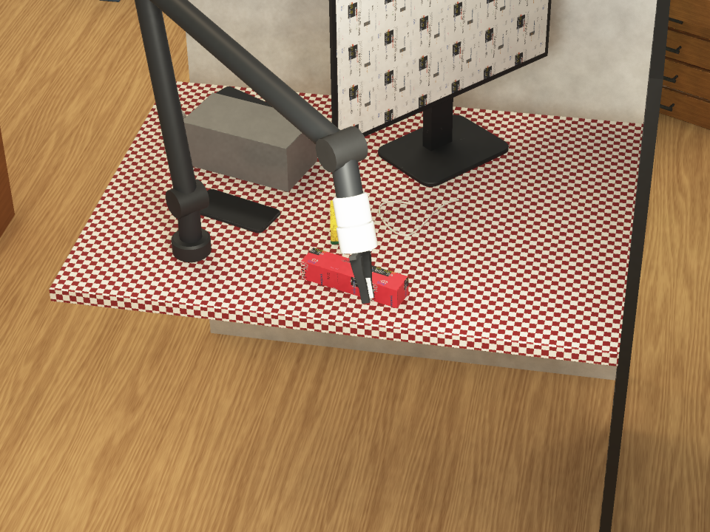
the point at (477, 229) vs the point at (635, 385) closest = the point at (477, 229)
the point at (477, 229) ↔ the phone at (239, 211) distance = 0.44 metres
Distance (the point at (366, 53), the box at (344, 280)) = 0.42 metres
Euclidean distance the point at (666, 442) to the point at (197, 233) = 1.38 metres
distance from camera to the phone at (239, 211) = 3.04 metres
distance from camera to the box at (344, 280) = 2.84 metres
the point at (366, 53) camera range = 2.94 metres
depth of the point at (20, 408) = 3.87 metres
